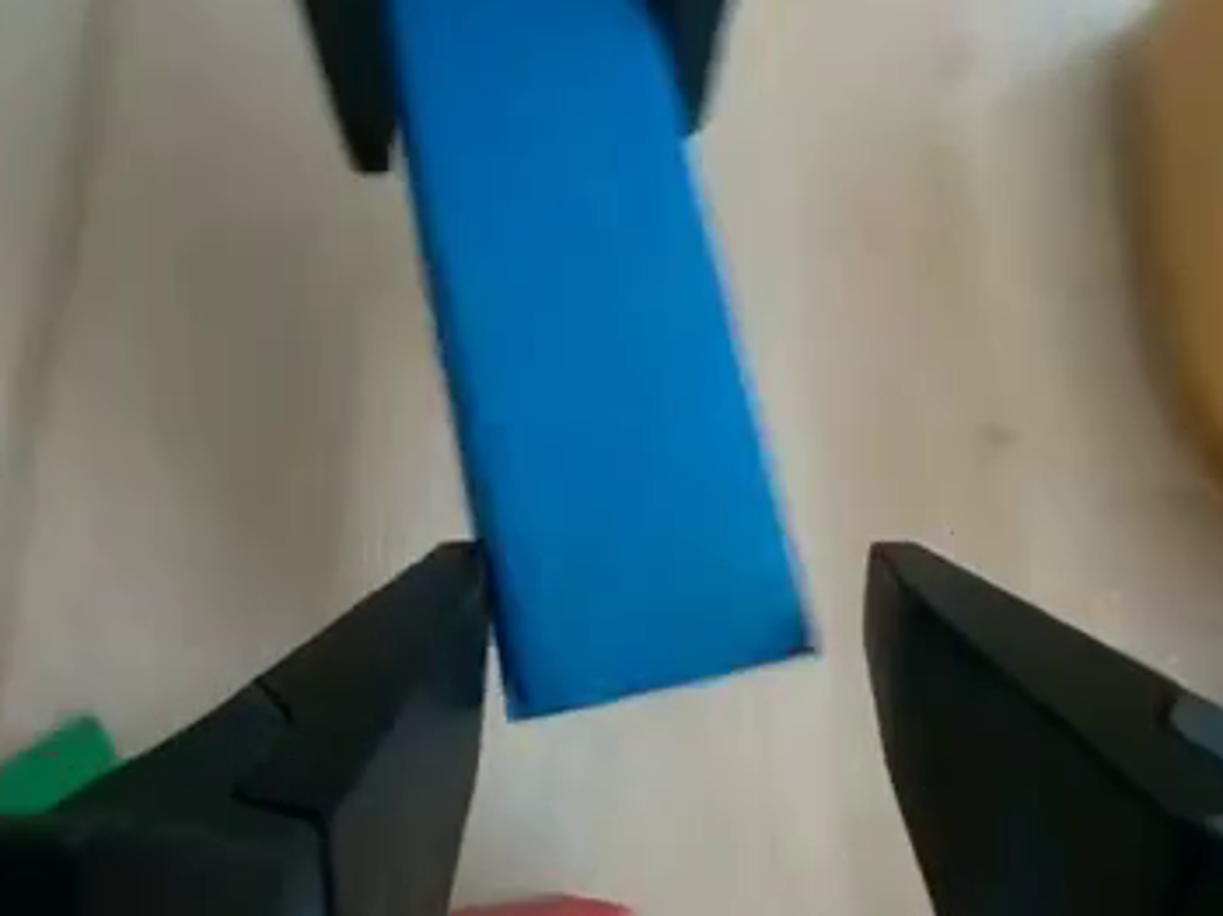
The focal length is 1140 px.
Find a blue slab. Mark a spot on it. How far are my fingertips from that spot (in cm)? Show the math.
Where the fingertips would meet: pixel (683, 581), depth ≈ 10.9 cm
Blue slab: pixel (606, 428), depth ≈ 10.9 cm
Ahead = object depth - fingertip depth = 10.9 - 10.9 = 0.0 cm
Right of the fingertips ≈ -0.7 cm
Down from the fingertips ≈ -1.5 cm
Total distance = sqrt(ahead^2 + right^2 + down^2) = sqrt(0.0^2 + (-0.7)^2 + (-1.5)^2) = 1.7 cm
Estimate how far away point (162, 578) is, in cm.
17.0
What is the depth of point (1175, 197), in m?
0.276
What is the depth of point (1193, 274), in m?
0.267
